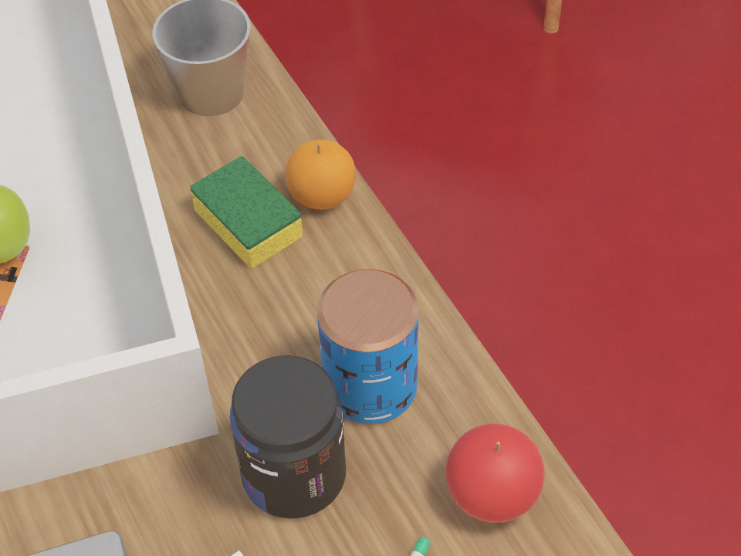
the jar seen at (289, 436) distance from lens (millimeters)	909
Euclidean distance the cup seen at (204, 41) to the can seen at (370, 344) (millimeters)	430
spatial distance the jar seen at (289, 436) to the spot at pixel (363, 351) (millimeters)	88
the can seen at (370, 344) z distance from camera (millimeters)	954
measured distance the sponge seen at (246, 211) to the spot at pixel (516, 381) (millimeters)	994
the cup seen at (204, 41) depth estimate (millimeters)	1252
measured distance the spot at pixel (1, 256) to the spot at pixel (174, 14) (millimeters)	280
